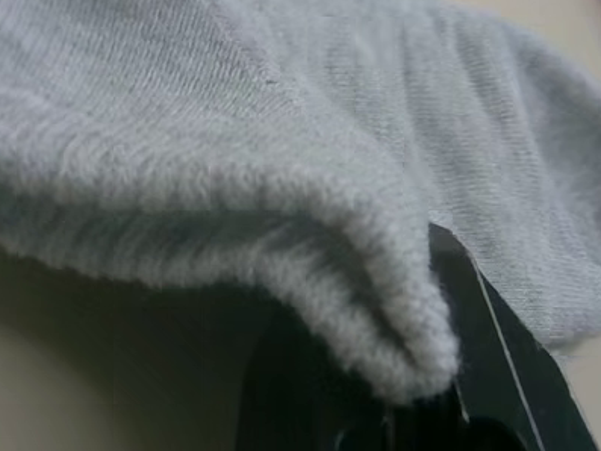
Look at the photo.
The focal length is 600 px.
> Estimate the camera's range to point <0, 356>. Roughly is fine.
69 mm
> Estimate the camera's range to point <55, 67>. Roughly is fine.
69 mm
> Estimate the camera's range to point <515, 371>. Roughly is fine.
62 mm
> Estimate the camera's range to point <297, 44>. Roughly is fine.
103 mm
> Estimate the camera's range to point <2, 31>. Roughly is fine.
66 mm
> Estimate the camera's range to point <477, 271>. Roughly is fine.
73 mm
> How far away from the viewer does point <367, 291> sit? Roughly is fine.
61 mm
